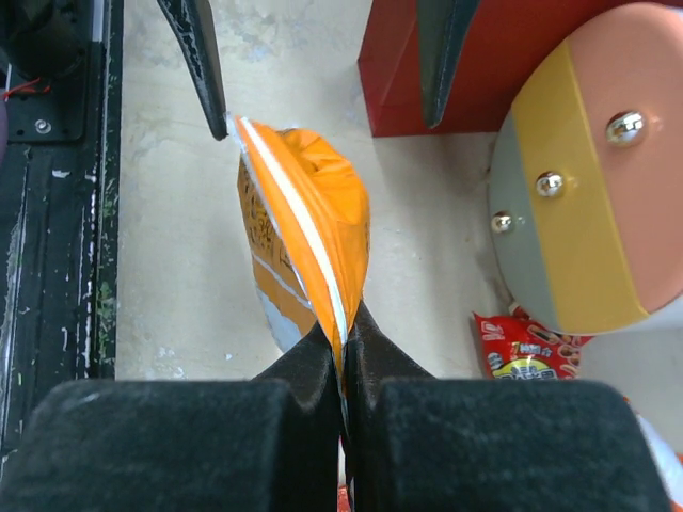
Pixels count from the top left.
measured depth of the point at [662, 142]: 0.243m.
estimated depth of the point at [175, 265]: 0.402m.
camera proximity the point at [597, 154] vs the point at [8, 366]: The point at [597, 154].
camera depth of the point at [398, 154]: 0.475m.
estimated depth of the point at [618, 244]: 0.274m.
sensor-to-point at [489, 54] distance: 0.352m.
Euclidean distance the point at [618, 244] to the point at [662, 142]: 0.067m.
